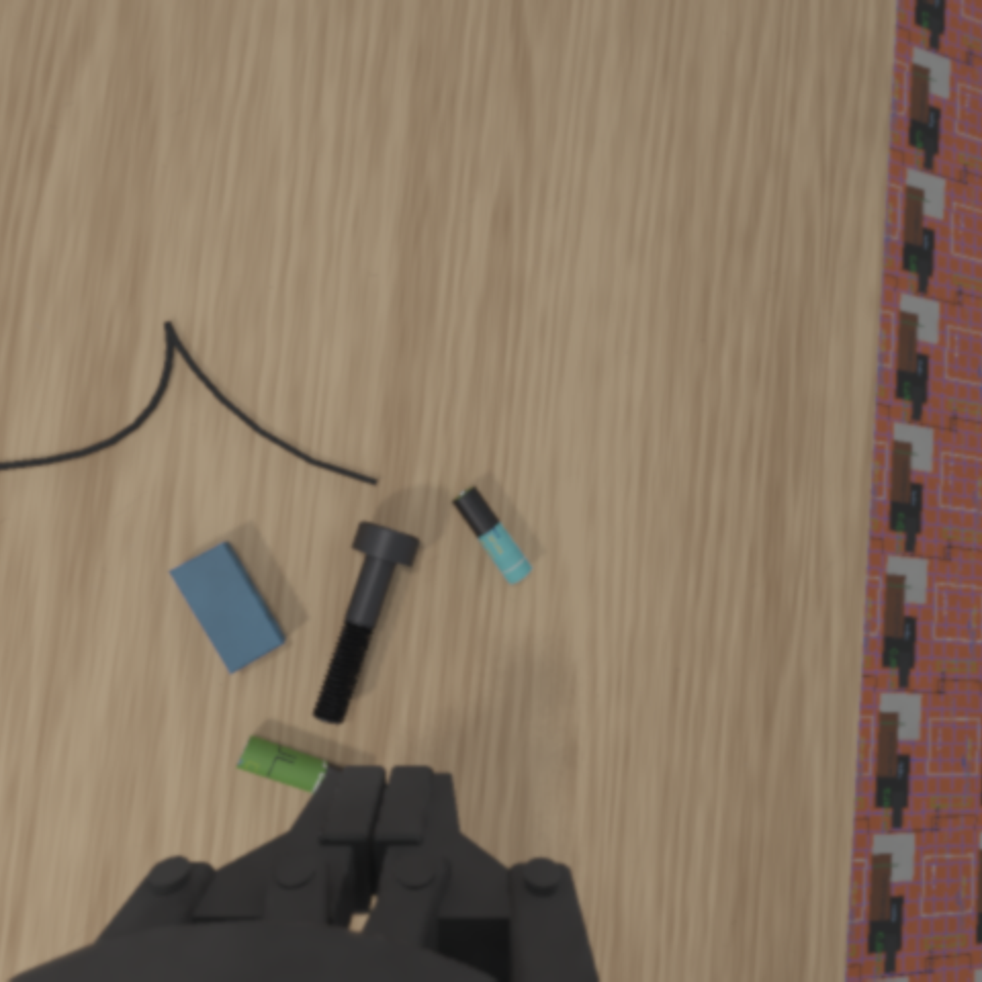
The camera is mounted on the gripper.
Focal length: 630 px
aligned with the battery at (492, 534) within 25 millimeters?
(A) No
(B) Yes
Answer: (A) No
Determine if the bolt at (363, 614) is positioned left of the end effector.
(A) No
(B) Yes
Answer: (B) Yes
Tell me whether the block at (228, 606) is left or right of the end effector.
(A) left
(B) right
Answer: (A) left
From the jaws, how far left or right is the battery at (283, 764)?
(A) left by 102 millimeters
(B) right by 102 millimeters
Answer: (A) left by 102 millimeters
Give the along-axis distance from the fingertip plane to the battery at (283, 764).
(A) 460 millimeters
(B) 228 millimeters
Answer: (B) 228 millimeters
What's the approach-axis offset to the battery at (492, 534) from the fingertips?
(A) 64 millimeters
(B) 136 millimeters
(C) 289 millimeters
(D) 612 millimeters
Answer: (C) 289 millimeters
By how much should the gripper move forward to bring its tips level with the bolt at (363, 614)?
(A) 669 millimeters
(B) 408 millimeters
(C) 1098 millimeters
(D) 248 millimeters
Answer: (D) 248 millimeters
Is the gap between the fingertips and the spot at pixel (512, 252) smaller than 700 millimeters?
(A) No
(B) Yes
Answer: (B) Yes
